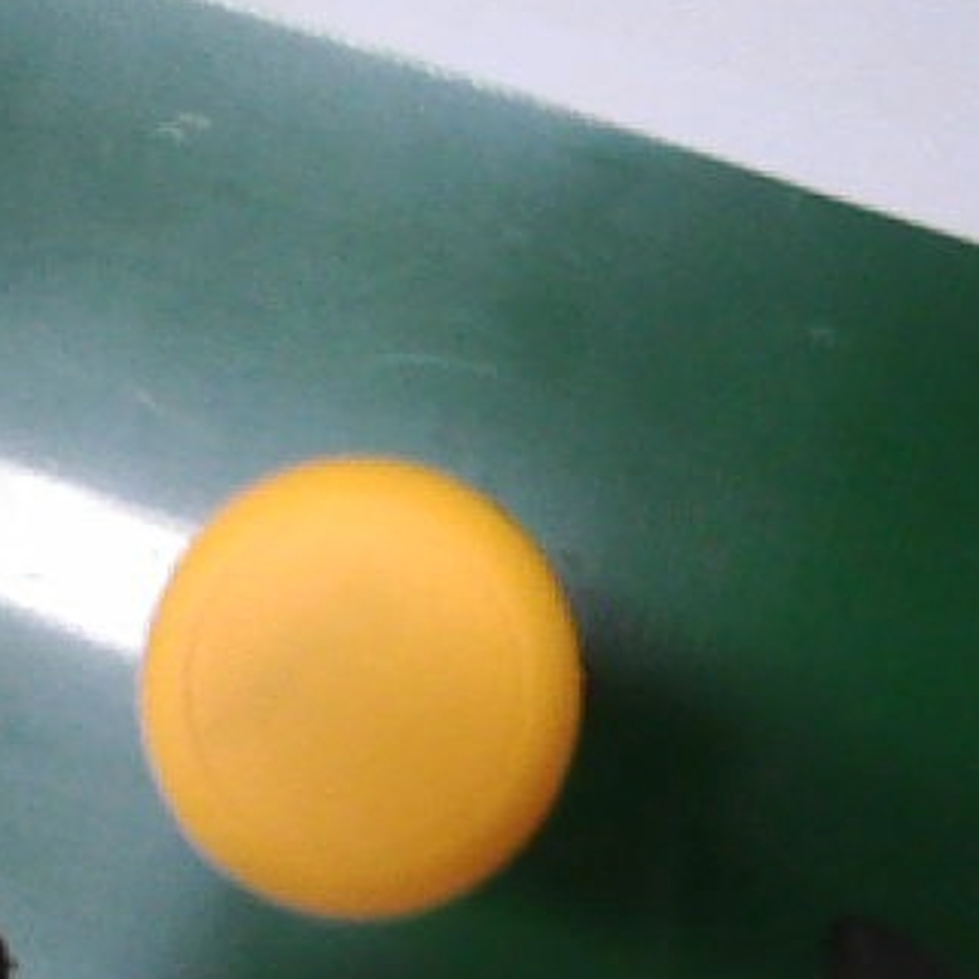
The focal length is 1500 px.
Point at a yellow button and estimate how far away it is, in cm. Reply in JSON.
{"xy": [358, 678], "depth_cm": 12.7}
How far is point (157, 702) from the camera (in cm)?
13.0
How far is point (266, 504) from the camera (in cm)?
13.1
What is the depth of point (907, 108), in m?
0.27
